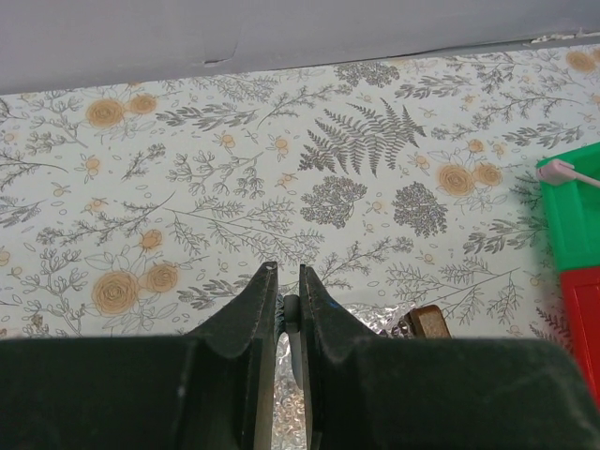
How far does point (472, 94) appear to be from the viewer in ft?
1.482

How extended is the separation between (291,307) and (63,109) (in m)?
0.394

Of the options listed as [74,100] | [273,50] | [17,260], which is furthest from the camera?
[273,50]

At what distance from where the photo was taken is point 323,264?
1.140 feet

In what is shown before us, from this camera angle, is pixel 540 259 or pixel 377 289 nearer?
pixel 377 289

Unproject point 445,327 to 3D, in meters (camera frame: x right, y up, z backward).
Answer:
(0.104, -0.067, -0.248)

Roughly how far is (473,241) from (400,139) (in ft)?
0.448

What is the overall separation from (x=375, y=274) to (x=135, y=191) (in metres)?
0.247

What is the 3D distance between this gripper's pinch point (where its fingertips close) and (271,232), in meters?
0.208

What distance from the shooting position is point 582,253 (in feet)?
1.069

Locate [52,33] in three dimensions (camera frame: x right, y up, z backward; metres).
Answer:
(-0.239, 0.194, -0.362)

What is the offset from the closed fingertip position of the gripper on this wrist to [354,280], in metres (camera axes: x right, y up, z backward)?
(0.059, -0.031, -0.194)

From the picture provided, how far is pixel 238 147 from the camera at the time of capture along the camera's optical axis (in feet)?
1.286

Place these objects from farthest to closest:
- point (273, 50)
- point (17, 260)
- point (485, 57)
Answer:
point (485, 57)
point (273, 50)
point (17, 260)

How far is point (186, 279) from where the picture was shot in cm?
33.1

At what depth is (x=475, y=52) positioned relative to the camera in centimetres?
48.6

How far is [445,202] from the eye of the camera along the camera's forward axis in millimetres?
386

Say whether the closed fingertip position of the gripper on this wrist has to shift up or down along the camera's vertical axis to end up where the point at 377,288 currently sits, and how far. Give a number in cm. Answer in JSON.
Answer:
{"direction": "down", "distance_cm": 3.8}

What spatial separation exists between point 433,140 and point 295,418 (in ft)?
1.061

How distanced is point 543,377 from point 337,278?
0.314 meters

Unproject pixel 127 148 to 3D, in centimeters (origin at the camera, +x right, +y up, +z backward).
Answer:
(-17.2, 8.3, -38.1)

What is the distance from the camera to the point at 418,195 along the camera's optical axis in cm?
38.7

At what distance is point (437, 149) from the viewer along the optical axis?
41.3cm

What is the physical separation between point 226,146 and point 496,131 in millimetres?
315

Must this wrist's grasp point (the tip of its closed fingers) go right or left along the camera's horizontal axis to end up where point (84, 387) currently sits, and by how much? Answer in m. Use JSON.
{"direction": "left", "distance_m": 0.016}

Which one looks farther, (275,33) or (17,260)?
(275,33)

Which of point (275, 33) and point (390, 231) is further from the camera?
point (275, 33)
